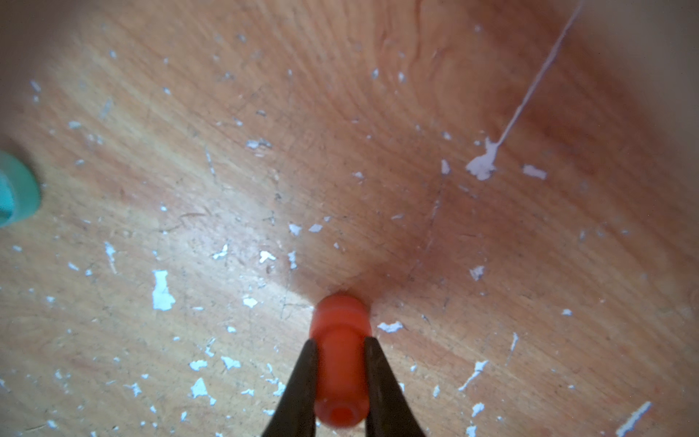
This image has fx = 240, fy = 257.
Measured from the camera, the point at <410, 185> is nine centimetres away.
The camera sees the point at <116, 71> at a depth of eight centimetres.
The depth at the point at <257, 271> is ten centimetres.
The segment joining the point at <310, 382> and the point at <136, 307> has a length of nine centimetres.
